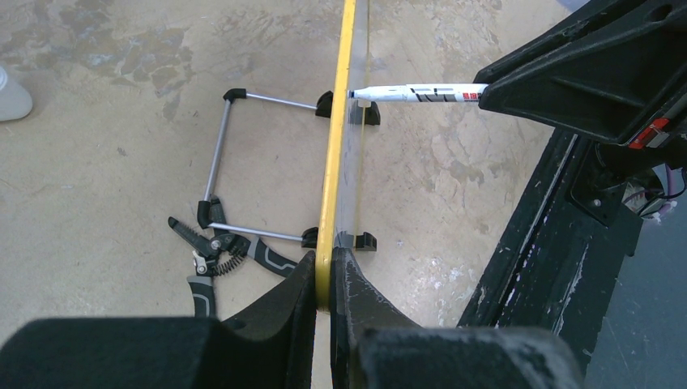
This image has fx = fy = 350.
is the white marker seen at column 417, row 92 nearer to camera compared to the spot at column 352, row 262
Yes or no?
No.

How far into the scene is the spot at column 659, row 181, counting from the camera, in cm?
45.2 cm.

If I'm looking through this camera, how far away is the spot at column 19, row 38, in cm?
33.8 cm.

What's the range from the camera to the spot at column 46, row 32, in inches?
13.7 in.

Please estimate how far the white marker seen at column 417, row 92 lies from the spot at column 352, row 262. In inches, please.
4.4 in.

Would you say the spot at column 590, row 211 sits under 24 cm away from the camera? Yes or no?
No.

